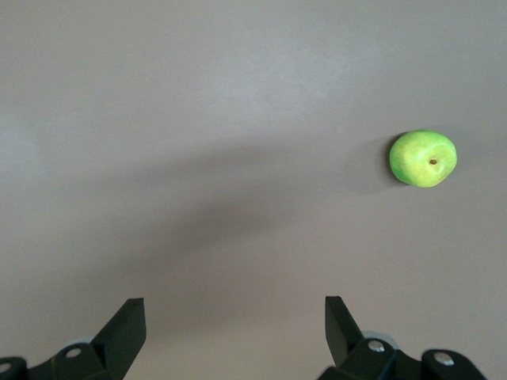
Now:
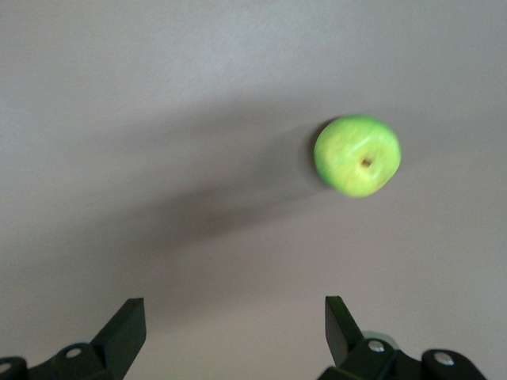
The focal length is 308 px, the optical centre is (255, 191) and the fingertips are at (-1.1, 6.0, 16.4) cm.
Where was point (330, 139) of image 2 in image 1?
[407, 145]
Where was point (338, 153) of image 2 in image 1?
[414, 154]
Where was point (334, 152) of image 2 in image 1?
[411, 153]
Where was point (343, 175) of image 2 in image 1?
[416, 170]
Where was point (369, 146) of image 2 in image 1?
[436, 149]
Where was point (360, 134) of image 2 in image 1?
[429, 140]
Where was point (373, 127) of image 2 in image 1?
[439, 136]
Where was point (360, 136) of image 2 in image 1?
[430, 142]
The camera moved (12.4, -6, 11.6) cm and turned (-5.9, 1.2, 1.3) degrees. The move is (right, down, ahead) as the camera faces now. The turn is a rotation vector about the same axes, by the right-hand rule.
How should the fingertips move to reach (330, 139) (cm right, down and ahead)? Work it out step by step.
In image 1: (407, 145)
Lens distortion: small
Without the rotation = (407, 145) rotated by (5.9, -1.2, -1.3) degrees = (401, 109)
Parallax in x = 401 - 330 = 71 px
Pixels from centre = 401 - 255 = 146 px
Depth = (focal length · move right - pixels from centre · move ahead) / parallax = (308 · 12.4 - 146 · 11.6) / 71 = (3819.2 - 1693.6) / 71 = 2125.6 / 71 = 29.9 cm
Right of the camera = (x - centre x) · depth / focal length = (330 - 255) · 29.9 / 308 = 7.3 cm
Down from the camera = (y - centre y) · depth / focal length = (139 - 191) · 29.9 / 308 = -5.0 cm
Offset = (right, down, depth) - fingertips = (7.3, -5.0, 29.9) - (-1.1, 6.0, 16.4) = (8.4, -11.0, 13.5) cm
Is that point where the fingertips would close? no
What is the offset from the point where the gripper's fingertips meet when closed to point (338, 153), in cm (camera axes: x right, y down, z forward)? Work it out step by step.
In image 1: (414, 154)
Lens distortion: small
Without the rotation = (414, 154) rotated by (5.9, -1.2, -1.3) degrees = (408, 118)
Parallax in x = 408 - 338 = 70 px
Pixels from centre = 408 - 255 = 153 px
Depth = (focal length · move right - pixels from centre · move ahead) / parallax = (308 · 12.4 - 153 · 11.6) / 70 = (3819.2 - 1774.8) / 70 = 2044.4 / 70 = 29.2 cm
Right of the camera = (x - centre x) · depth / focal length = (338 - 255) · 29.2 / 308 = 7.9 cm
Down from the camera = (y - centre y) · depth / focal length = (153 - 191) · 29.2 / 308 = -3.6 cm
Offset = (right, down, depth) - fingertips = (7.9, -3.6, 29.2) - (-1.1, 6.0, 16.4) = (9.0, -9.6, 12.8) cm
Is that point where the fingertips would close? no
